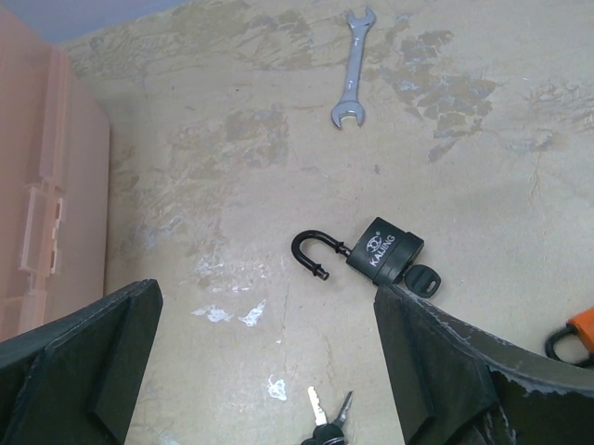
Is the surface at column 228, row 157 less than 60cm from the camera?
Yes
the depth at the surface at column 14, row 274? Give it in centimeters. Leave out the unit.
28.8
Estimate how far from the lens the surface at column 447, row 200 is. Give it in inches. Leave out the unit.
15.3
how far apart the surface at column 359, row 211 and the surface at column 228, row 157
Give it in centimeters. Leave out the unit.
16.0
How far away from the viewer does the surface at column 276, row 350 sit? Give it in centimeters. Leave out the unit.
36.2
